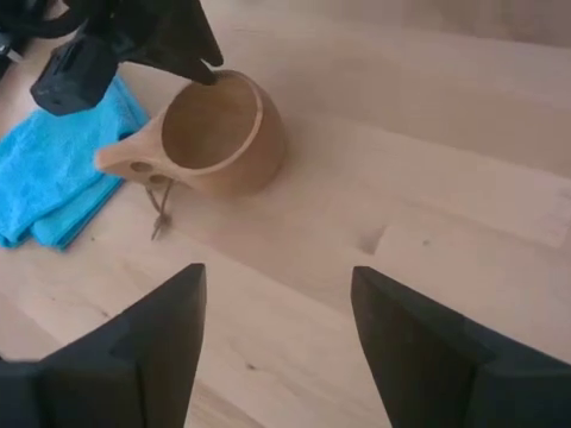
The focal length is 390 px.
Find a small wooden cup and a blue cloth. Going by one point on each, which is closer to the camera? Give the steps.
Small wooden cup: pixel (209, 144), depth ≈ 33.5 cm
Blue cloth: pixel (46, 190), depth ≈ 41.1 cm
Compare the depths: 33.5 < 41.1
Closer to the camera: small wooden cup
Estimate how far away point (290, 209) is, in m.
0.310
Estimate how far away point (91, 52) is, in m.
0.200
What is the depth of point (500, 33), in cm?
28.7
